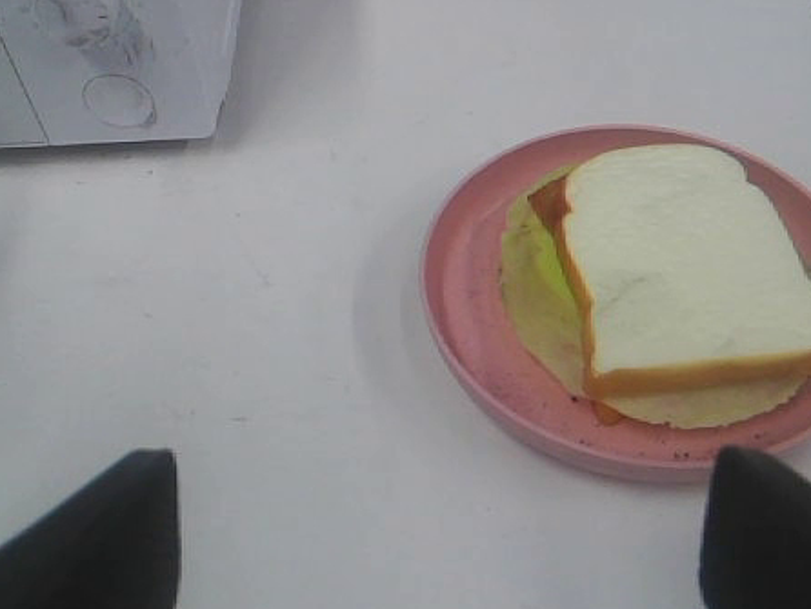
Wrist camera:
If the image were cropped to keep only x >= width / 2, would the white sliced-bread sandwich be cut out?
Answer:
no
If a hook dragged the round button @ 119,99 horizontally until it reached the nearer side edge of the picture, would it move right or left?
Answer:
left
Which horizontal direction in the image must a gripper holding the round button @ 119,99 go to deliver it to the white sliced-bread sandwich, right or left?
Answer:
right
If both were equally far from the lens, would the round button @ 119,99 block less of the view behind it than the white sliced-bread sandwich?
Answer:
yes
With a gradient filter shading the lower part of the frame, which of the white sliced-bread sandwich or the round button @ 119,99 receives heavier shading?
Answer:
the white sliced-bread sandwich
